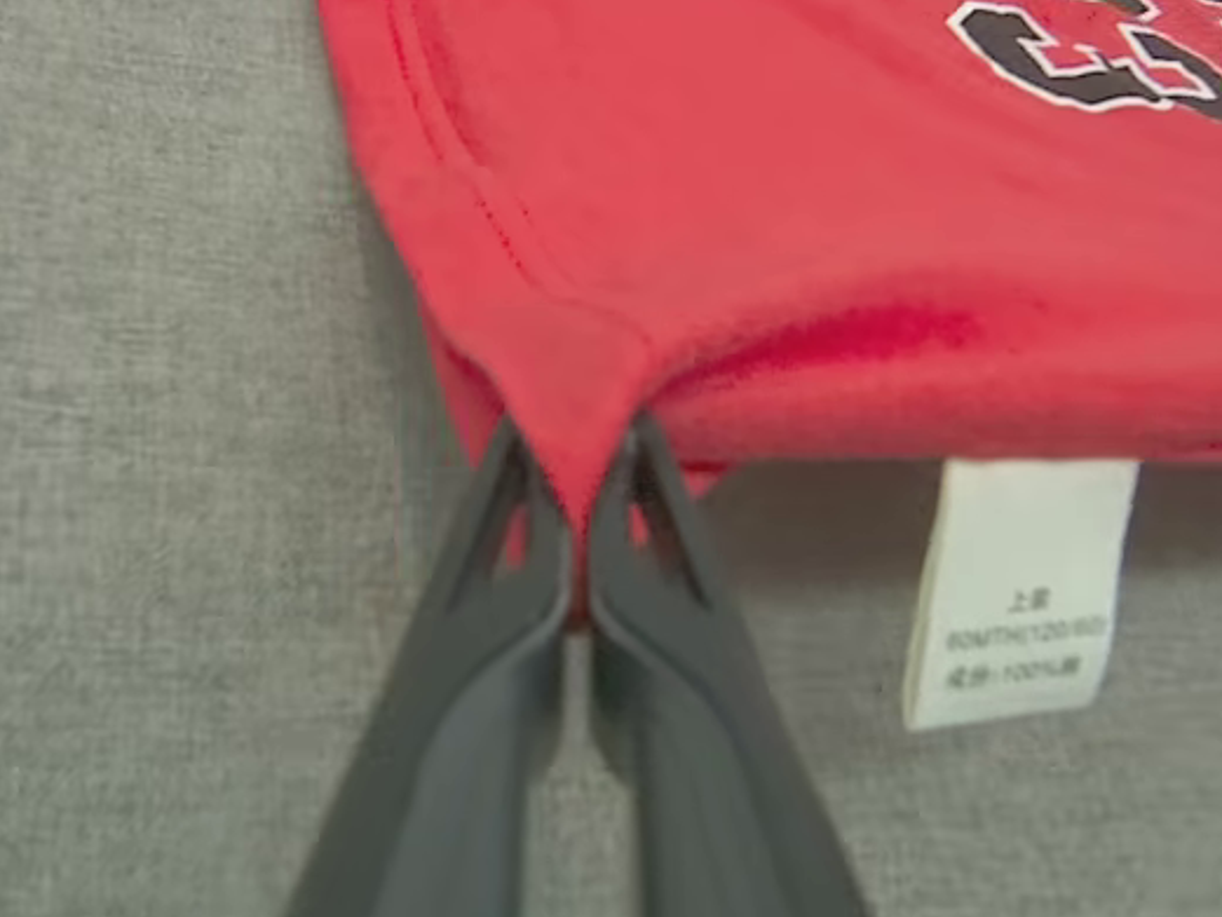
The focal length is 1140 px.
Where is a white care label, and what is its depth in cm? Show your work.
Location: (1028, 535)
Opposite edges: (999, 717), (1037, 462)
Apparent span = sqrt((1037 - 999)**2 + (717 - 462)**2) = 258 px
Actual span ~ 3.0 cm
Distance from the camera = focal length * actual span / apparent span = 1140 * 3.0 / 258 = 13.3 cm
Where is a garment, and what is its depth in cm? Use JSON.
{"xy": [946, 113], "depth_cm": 22.7}
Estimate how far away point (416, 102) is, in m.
0.186
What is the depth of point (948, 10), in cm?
25.6
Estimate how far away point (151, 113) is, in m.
0.178
